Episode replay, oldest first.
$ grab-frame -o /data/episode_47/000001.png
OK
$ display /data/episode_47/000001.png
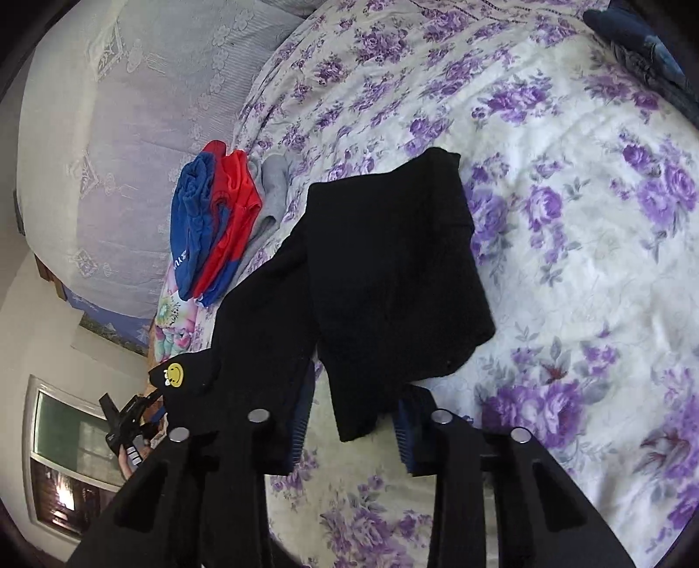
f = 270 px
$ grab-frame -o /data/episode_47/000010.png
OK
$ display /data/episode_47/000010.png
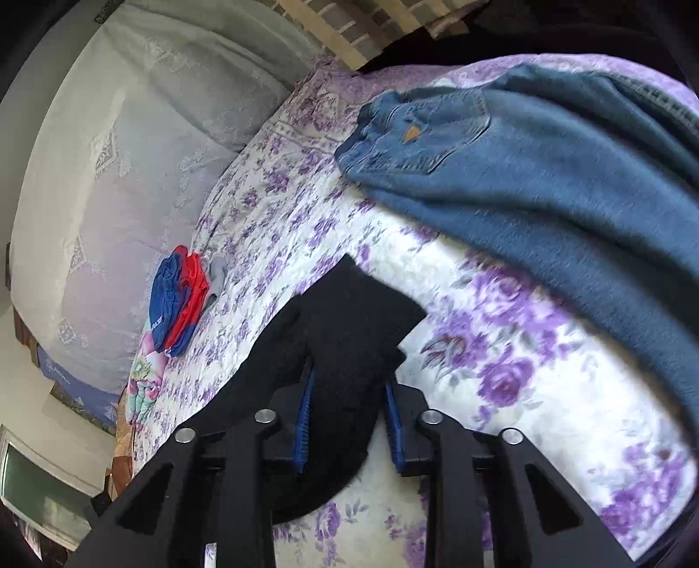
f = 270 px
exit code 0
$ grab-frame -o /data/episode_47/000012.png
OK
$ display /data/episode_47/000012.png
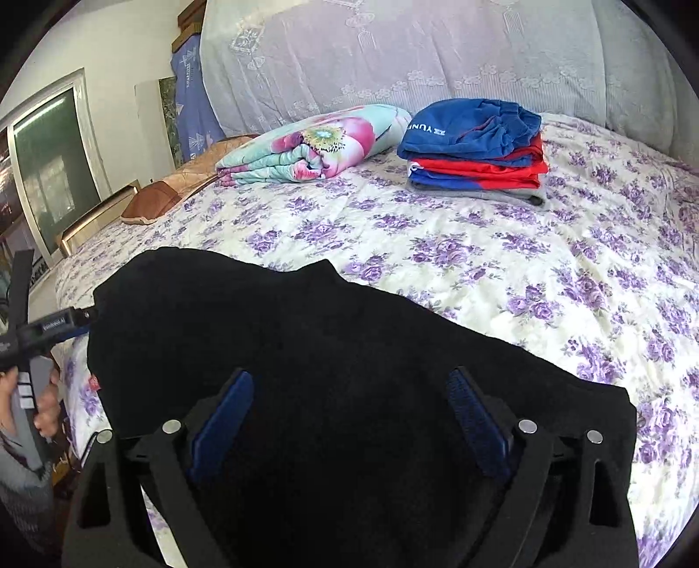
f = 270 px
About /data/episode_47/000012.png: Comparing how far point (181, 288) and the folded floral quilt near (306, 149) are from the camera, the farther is the folded floral quilt near (306, 149).
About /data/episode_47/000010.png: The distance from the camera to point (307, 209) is 374mm.
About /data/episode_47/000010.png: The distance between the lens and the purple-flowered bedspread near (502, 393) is 77mm.
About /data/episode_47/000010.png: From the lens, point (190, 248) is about 789mm away.
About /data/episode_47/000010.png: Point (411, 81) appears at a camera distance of 345mm.
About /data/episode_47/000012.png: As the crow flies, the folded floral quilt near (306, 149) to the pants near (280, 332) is 423mm.
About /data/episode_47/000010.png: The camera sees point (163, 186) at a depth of 659mm.
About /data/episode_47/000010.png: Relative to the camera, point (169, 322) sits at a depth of 528mm.
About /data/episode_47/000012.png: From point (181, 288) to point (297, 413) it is 194mm.
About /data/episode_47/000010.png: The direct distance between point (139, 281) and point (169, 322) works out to 526mm.
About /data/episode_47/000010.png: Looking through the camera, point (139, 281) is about 825mm away.
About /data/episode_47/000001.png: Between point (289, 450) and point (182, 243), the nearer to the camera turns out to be point (289, 450).
